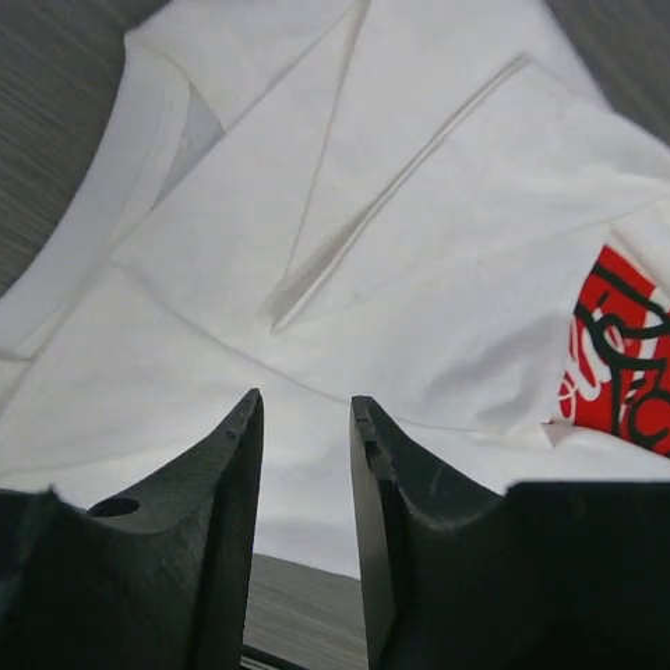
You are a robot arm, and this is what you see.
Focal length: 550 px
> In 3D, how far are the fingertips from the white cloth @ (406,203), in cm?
15.8
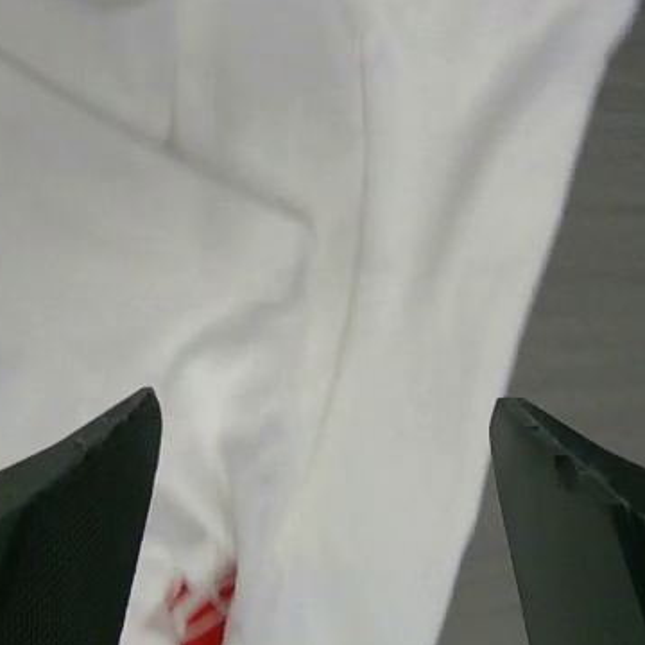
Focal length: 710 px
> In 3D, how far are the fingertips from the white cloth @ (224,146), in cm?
10.6
